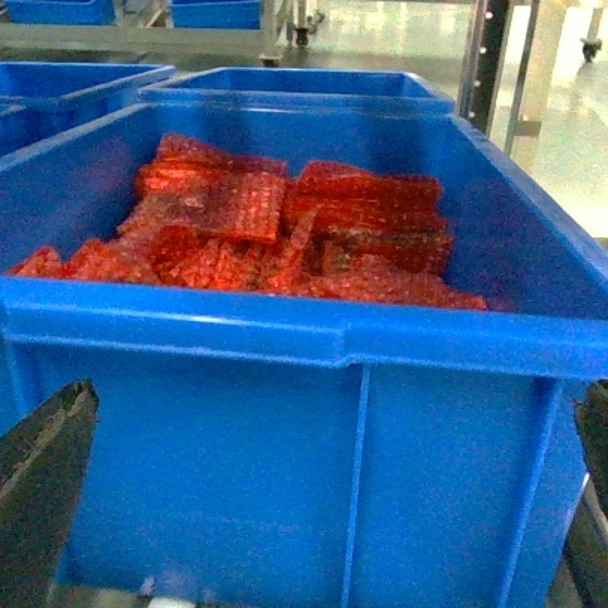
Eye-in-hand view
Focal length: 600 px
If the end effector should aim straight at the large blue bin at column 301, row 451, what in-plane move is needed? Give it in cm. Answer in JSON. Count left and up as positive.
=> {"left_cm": 0.1, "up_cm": -11.2}
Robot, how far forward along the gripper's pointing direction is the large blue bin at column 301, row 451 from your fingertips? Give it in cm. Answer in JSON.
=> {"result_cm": 9.0}
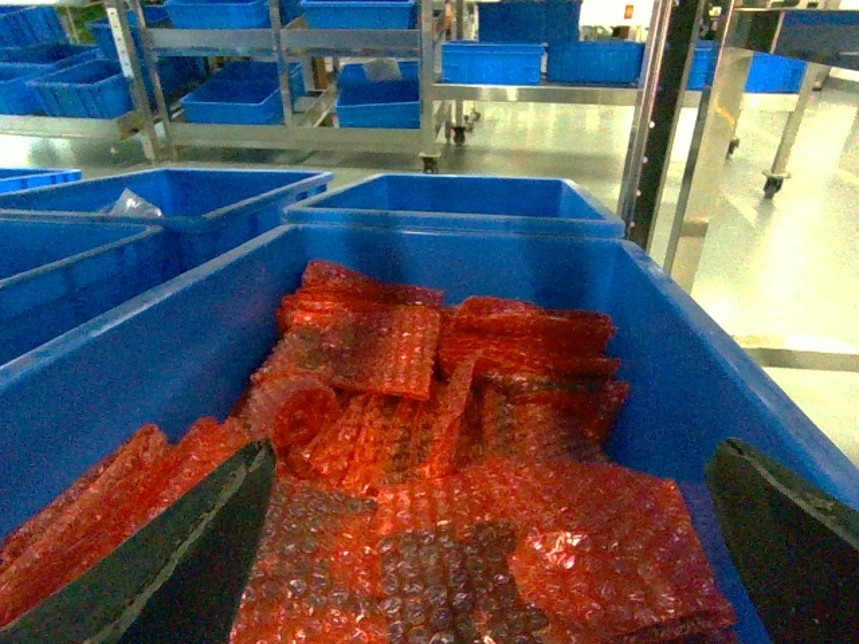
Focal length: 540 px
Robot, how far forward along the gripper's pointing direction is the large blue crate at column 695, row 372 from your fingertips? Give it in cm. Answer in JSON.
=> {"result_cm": 17.9}
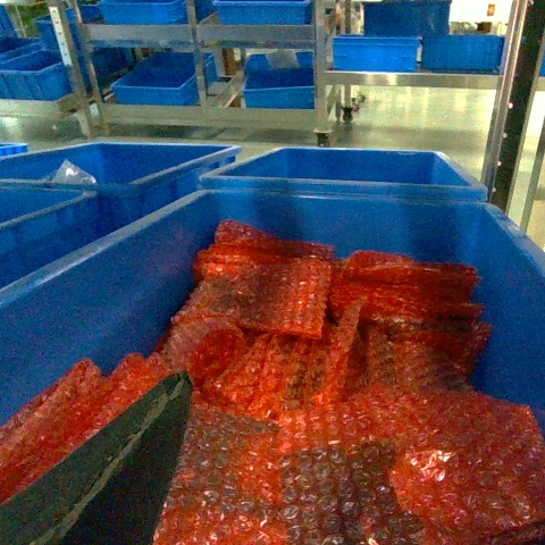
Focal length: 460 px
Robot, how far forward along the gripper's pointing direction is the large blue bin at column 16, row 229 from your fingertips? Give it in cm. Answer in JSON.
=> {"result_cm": 31.2}
